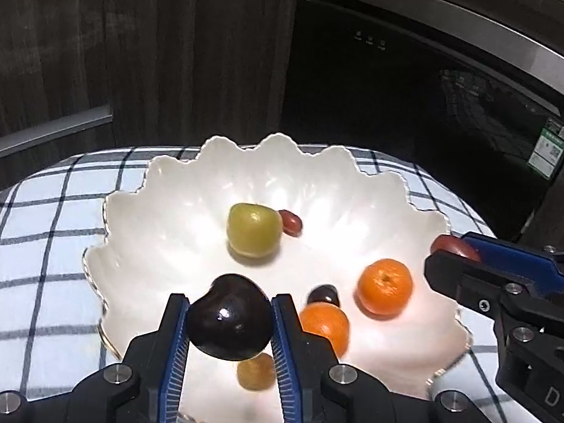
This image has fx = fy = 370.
<question>If a horizontal line swept down the image from its top edge, which would it touch first, the dark plum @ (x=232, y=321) or the green fruit @ (x=255, y=228)?
Options: the green fruit | the dark plum</question>
<answer>the green fruit</answer>
<question>If the image is revealed gradually from the bottom up, which of the dark plum or the green fruit @ (x=255, y=228) appears last?
Options: the green fruit | the dark plum</question>
<answer>the green fruit</answer>
<question>If the image centre were the origin and the x-axis pointed right, would the white scalloped bowl @ (x=164, y=245)'s x value be negative or positive?
Options: negative | positive</question>
<answer>negative</answer>
<question>If depth is the z coordinate along the optical axis, pointing away from the lens, is the depth of the green fruit @ (x=255, y=228) lower than that of the dark plum?
Options: no | yes</question>
<answer>no</answer>
<question>Would it be correct to say the green fruit @ (x=255, y=228) sits farther from the lens than the dark plum?
Options: yes | no</question>
<answer>yes</answer>
